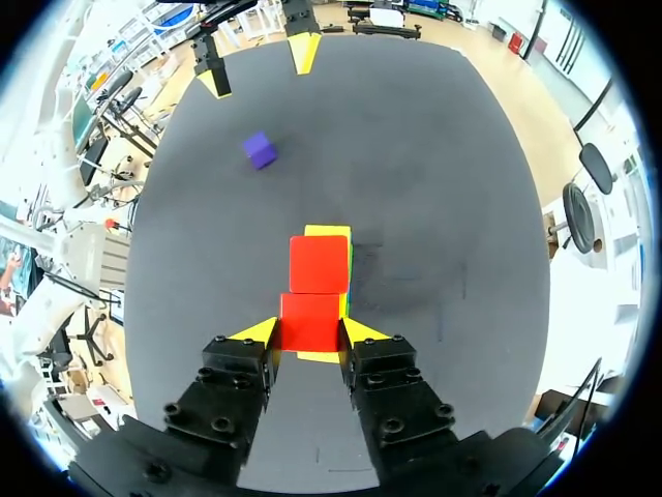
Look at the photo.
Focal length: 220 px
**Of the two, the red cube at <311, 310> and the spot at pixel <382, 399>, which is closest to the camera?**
The spot at pixel <382, 399> is closest.

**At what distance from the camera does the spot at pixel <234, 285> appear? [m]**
It's about 0.237 m away.

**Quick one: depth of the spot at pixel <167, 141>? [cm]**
About 31.9 cm.

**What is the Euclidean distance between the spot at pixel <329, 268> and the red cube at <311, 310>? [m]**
~0.022 m

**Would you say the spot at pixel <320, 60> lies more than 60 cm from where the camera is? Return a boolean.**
false

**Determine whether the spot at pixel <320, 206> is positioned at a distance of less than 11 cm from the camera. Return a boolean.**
false

